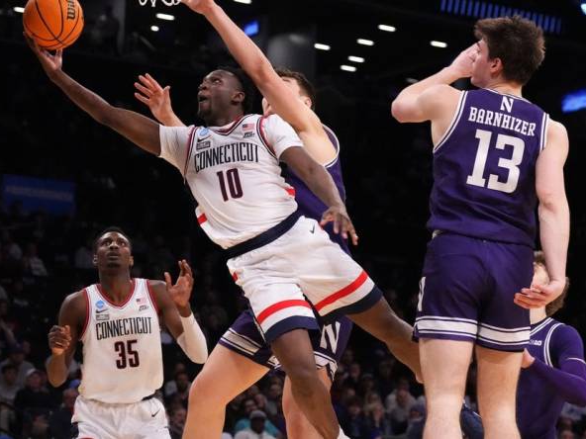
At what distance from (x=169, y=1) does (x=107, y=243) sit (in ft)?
6.32

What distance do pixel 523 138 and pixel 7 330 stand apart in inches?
401

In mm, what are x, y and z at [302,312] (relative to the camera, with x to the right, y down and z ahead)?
(49, 486, 5579)

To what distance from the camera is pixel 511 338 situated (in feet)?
16.0

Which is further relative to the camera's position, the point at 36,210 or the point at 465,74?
the point at 36,210

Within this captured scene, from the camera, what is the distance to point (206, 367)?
619 cm

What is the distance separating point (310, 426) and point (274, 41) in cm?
2194

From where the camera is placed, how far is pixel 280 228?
5793 millimetres

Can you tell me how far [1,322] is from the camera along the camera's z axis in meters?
13.8

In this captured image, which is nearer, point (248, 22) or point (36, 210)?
point (36, 210)

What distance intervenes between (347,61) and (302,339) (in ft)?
89.2

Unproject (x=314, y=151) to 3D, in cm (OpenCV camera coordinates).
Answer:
(12, -39, 622)

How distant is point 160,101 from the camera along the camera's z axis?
22.0 feet

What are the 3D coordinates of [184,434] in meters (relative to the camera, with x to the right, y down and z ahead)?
(-0.63, 1.25, 6.21)

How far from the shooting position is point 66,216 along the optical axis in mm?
18304

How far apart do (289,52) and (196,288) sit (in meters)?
10.8

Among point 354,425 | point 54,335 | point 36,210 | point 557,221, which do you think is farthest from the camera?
point 36,210

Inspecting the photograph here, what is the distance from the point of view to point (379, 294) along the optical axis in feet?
19.6

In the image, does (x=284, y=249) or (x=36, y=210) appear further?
(x=36, y=210)

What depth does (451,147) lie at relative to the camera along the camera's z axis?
4927 mm

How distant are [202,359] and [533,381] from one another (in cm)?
253

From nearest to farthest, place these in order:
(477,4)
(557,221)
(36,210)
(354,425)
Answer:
(557,221), (354,425), (36,210), (477,4)

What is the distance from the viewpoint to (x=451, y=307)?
4778 millimetres
